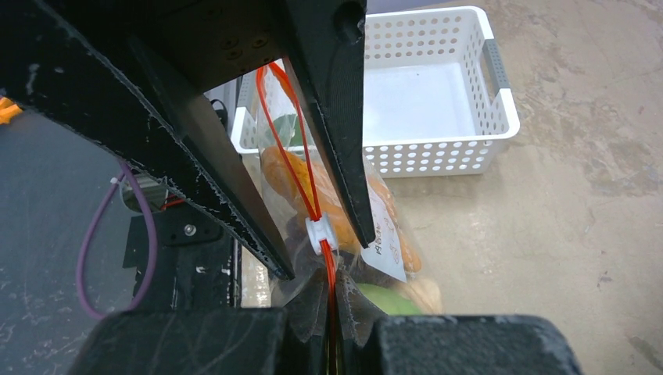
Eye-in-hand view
### What's the distance from my viewpoint to the white label @ column 385, row 238?
A) 40 cm
B) 19 cm
B)

### Would you say point column 541, row 259 is behind the orange-red zipper @ column 313, row 196, depth-wise, from the camera's view?
A) No
B) Yes
B)

### From where this photo was taken, how far away is point column 146, row 132?
A) 4 cm
B) 15 cm
C) 8 cm
D) 29 cm
C)

